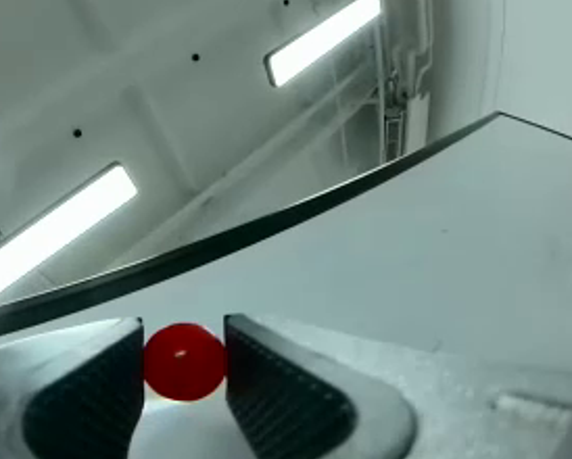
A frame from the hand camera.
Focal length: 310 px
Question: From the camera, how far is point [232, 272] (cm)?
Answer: Point [232, 272] has a depth from the camera of 20.5cm.

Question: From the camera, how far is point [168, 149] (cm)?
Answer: Point [168, 149] has a depth from the camera of 225.2cm.

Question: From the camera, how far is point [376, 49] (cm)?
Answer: Point [376, 49] has a depth from the camera of 265.1cm.

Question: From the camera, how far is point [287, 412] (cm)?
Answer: Point [287, 412] has a depth from the camera of 8.3cm.

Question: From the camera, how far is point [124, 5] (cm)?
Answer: Point [124, 5] has a depth from the camera of 150.8cm.

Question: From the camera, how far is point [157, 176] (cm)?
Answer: Point [157, 176] has a depth from the camera of 229.9cm.

